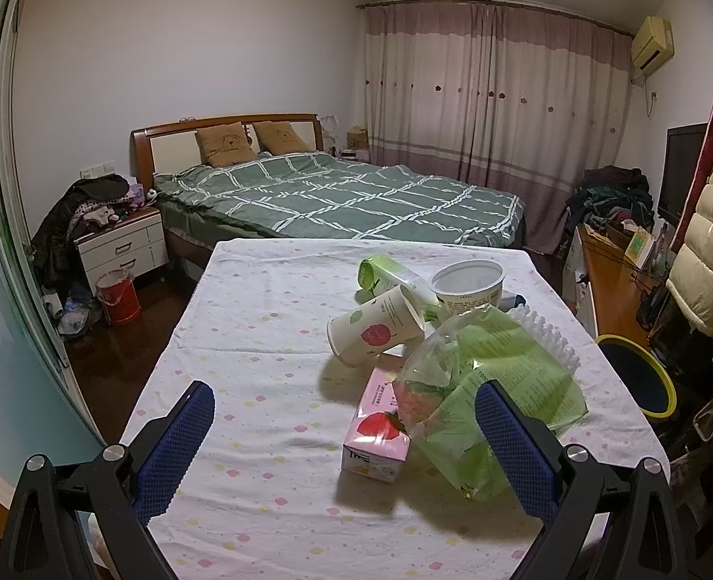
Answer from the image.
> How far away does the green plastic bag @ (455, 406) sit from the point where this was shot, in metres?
0.223 metres
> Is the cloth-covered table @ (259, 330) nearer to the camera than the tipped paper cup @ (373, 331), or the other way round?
The tipped paper cup
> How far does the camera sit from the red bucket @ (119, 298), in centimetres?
140.1 centimetres
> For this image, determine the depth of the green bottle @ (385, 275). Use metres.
0.445 metres
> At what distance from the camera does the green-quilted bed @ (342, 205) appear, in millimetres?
1546 millimetres
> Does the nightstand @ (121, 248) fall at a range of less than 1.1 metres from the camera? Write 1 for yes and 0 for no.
0
